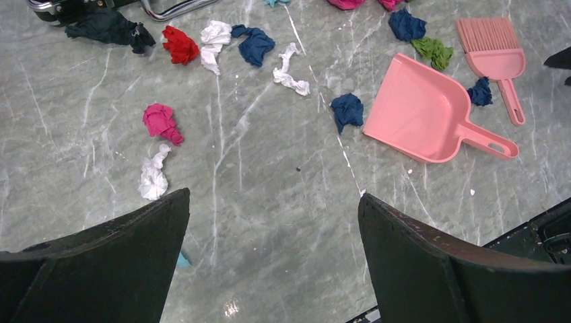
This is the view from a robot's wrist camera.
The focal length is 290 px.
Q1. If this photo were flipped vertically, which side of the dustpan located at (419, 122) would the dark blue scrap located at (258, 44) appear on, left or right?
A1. left

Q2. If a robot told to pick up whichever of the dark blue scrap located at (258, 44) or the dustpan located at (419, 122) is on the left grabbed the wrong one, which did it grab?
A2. the dustpan

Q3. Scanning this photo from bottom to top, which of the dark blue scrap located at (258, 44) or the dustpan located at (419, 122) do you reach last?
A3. the dark blue scrap

